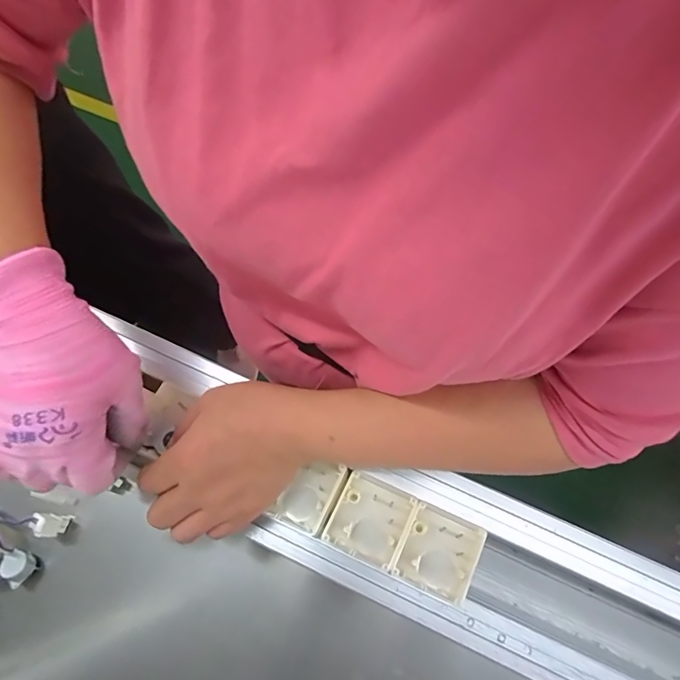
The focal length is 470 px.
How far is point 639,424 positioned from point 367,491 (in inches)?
6.84

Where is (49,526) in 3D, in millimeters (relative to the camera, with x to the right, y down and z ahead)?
(-269, 177, 445)

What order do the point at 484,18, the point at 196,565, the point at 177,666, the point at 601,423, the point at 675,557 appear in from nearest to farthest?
the point at 484,18, the point at 601,423, the point at 177,666, the point at 196,565, the point at 675,557

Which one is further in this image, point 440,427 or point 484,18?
point 440,427

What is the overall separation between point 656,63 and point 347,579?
321mm

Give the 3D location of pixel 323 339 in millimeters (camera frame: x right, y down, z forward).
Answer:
(-10, 2, 308)

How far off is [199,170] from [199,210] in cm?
2.0

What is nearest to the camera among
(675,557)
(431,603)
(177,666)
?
(431,603)

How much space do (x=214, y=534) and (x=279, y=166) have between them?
0.738ft

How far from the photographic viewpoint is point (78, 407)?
0.867 ft

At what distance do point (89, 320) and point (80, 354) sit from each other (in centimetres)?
2.1

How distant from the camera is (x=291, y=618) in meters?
0.836

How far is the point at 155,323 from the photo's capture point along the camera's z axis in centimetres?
103.2

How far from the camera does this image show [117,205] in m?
0.934

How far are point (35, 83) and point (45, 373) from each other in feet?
0.559

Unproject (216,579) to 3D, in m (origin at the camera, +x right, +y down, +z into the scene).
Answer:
(-0.223, 0.438, 0.837)

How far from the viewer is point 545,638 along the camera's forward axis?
28.5 centimetres

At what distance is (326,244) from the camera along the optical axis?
0.747 ft

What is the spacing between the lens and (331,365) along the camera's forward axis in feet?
1.183

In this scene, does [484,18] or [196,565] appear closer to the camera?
[484,18]

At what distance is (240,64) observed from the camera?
0.199 m

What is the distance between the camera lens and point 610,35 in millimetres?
140

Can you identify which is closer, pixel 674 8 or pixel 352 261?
pixel 674 8
